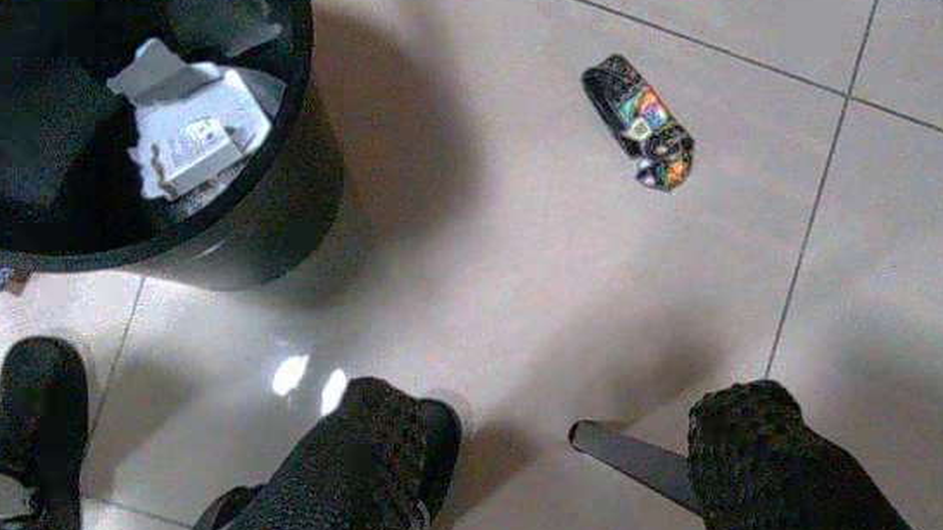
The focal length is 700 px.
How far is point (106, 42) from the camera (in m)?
0.510
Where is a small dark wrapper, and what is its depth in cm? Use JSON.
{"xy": [641, 123], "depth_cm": 60.7}
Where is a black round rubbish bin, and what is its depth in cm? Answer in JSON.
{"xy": [54, 19], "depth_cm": 46.8}
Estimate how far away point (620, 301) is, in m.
0.610
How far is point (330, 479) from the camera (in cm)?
7.4
